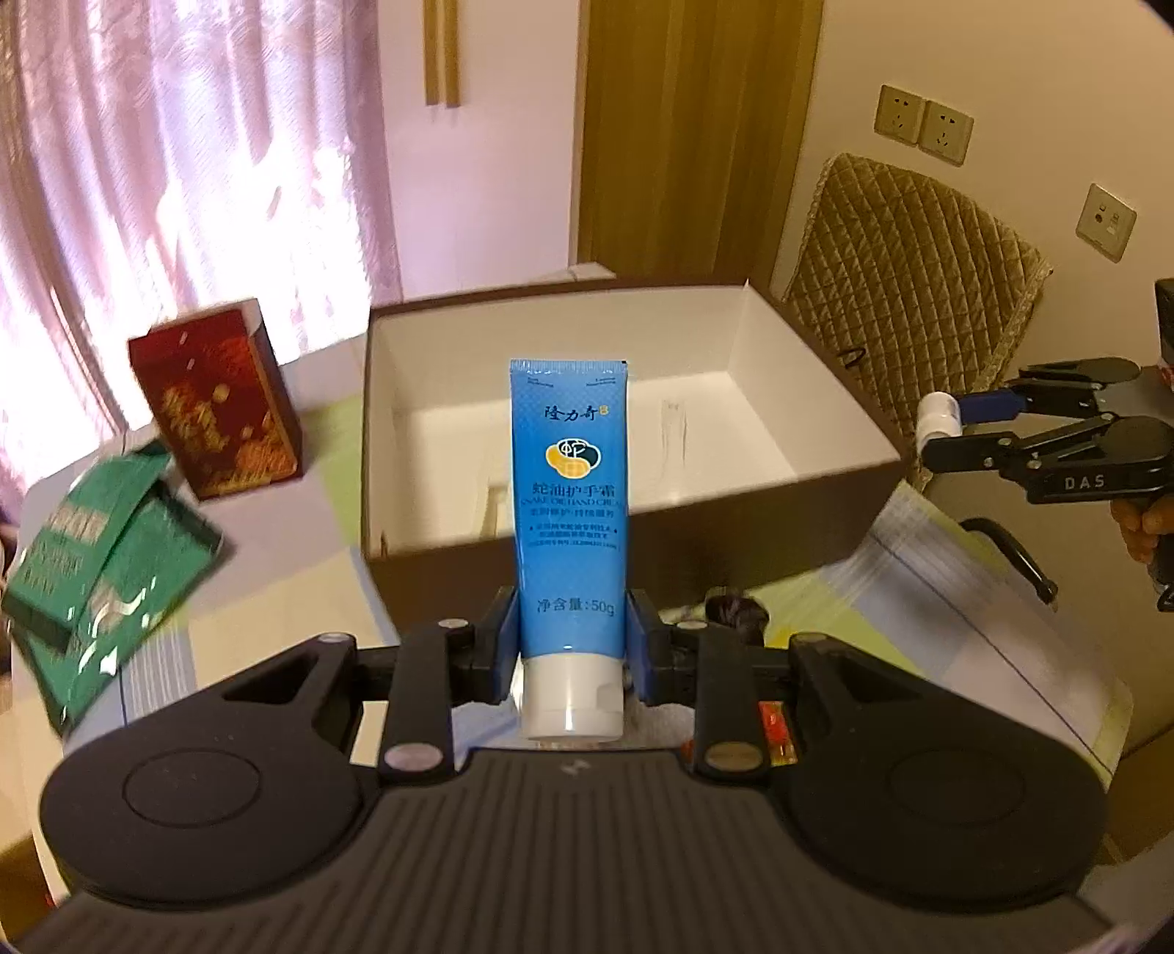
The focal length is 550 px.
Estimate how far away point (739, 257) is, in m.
0.918
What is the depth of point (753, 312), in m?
0.472
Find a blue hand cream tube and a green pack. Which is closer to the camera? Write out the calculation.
Blue hand cream tube: at (569, 405), depth ≈ 14.5 cm
Green pack: at (119, 551), depth ≈ 32.1 cm
Depths: 14.5 < 32.1
Closer: blue hand cream tube
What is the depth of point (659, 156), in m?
0.667
